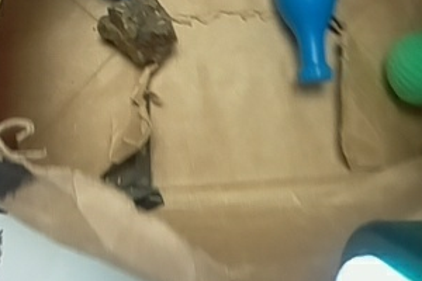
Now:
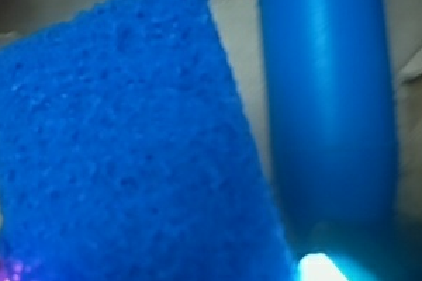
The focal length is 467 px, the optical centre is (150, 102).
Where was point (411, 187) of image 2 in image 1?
[338, 13]
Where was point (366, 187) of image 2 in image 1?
out of view
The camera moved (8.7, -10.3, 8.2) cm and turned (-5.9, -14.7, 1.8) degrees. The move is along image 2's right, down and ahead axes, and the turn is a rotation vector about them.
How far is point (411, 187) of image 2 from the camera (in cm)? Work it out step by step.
In image 1: (338, 13)
Lens distortion: too large to triangulate
Depth ~ 13.2 cm
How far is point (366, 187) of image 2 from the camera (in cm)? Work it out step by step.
In image 1: out of view, so can't triangulate
Depth ~ 11.4 cm
